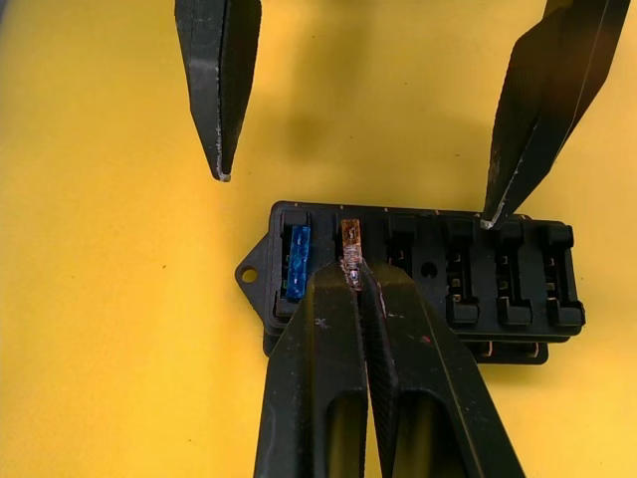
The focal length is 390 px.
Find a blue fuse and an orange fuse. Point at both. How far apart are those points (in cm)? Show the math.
Blue fuse: pixel (296, 261), depth ≈ 11.8 cm
Orange fuse: pixel (350, 249), depth ≈ 10.4 cm
Offset in the image plane ≈ 1.6 cm
Depth offset = 11.8 - 10.4 = 1.4 cm
Total distance = √(offset in the image plane² + depth offset²) = √(1.6² + 1.4²) = 2.1 cm
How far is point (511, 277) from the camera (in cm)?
12.5
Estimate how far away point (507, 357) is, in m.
0.13
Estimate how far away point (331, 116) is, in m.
0.15
